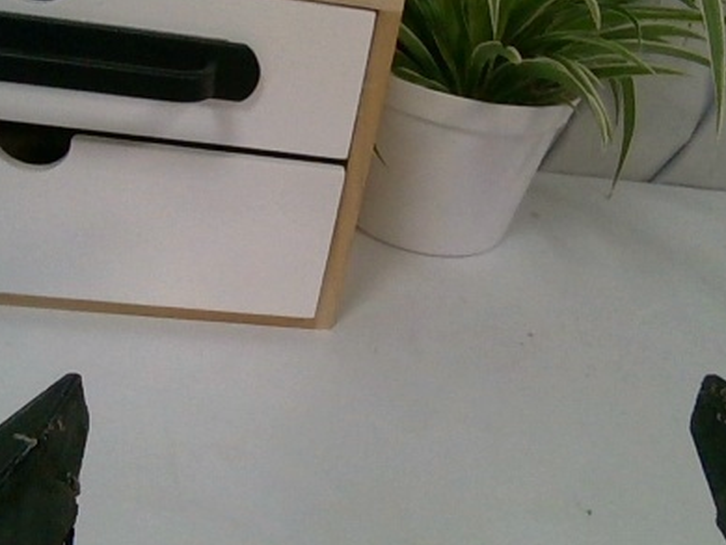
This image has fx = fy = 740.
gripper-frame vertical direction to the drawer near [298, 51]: down
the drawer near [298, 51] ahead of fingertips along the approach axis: 11.1 inches
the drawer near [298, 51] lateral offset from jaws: left: 0.7 inches
